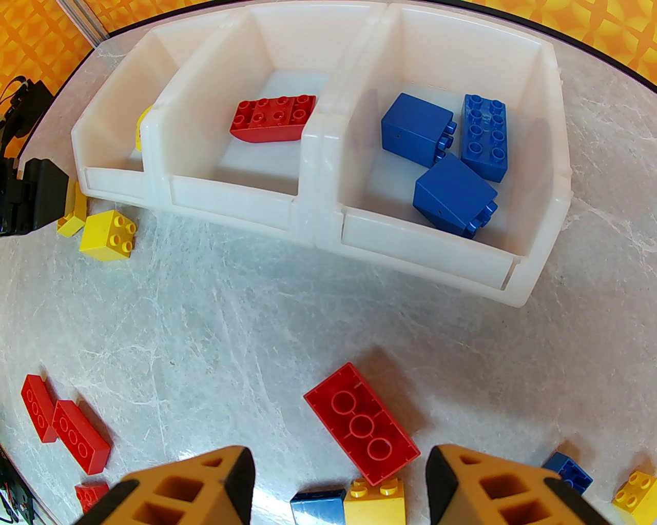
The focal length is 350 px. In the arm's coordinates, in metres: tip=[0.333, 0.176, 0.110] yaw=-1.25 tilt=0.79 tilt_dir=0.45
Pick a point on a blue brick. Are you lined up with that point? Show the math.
Blue brick: at (318, 505)
Spot straight below the gripper: (356, 422)
Gap right in the image ≈ -0.023 m
Gap up in the image ≈ -0.053 m
Image right, in the arm's axes = (cos(yaw), sin(yaw)) = (cos(-1.25), sin(-1.25)) = (0.315, -0.949)
Image up, in the arm's axes = (-sin(yaw), cos(yaw)) = (0.949, 0.315)
Move = gap right × image right + gap up × image up = -0.023 × (0.315, -0.949) + (-0.053) × (0.949, 0.315) = (-0.058, 0.005) m
New position = tip + move = (0.333, 0.176) + (-0.058, 0.005) = (0.275, 0.181) m
Distance to move = √((-0.058)² + 0.005²) = 0.058 m
Lined up (within 0.02 m)? 0.058 ≥ 0.02, so no
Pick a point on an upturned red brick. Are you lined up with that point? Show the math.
Upturned red brick: at (362, 422)
Spot straight below the gripper: (356, 422)
Gap right in the image ≈ 0.003 m
Gap up in the image ≈ 0.000 m
Image right, in the arm's axes = (cos(yaw), sin(yaw)) = (cos(-1.25), sin(-1.25)) = (0.315, -0.949)
Image up, in the arm's axes = (-sin(yaw), cos(yaw)) = (0.949, 0.315)
Move = gap right × image right + gap up × image up = 0.003 × (0.315, -0.949) + 0.000 × (0.949, 0.315) = (0.001, -0.003) m
New position = tip + move = (0.333, 0.176) + (0.001, -0.003) = (0.334, 0.173) m
Distance to move = √(0.001² + (-0.003)²) = 0.003 m
Lined up (within 0.02 m)? 0.003 < 0.02, so yes
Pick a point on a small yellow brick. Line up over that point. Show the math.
Small yellow brick: at (374, 500)
Spot straight below the gripper: (356, 422)
Gap right in the image ≈ 0.010 m
Gap up in the image ≈ -0.043 m
Image right, in the arm's axes = (cos(yaw), sin(yaw)) = (cos(-1.25), sin(-1.25)) = (0.315, -0.949)
Image up, in the arm's axes = (-sin(yaw), cos(yaw)) = (0.949, 0.315)
Move = gap right × image right + gap up × image up = 0.010 × (0.315, -0.949) + (-0.043) × (0.949, 0.315) = (-0.038, -0.023) m
New position = tip + move = (0.333, 0.176) + (-0.038, -0.023) = (0.295, 0.153) m
Distance to move = √((-0.038)² + (-0.023)²) = 0.044 m
Lined up before the move (within 0.02 m)? 0.044 ≥ 0.02, so no
